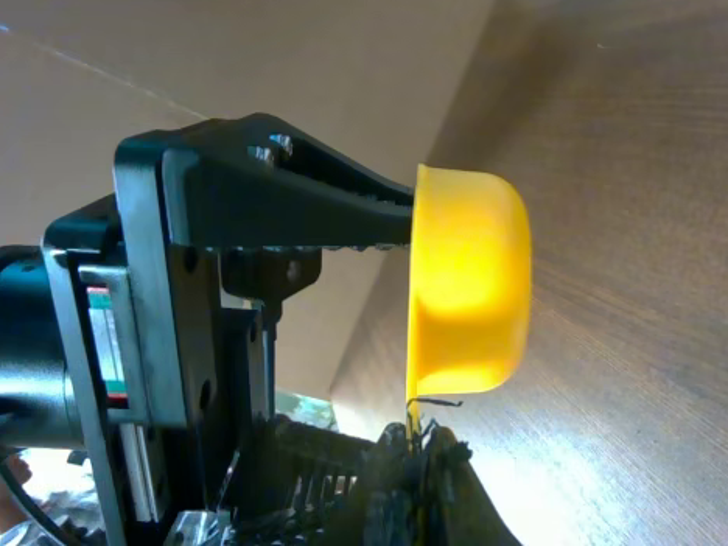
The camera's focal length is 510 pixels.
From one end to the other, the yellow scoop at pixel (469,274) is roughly 0.046 metres.
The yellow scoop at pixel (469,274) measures 0.024 metres across.
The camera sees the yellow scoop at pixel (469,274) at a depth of 0.098 metres.
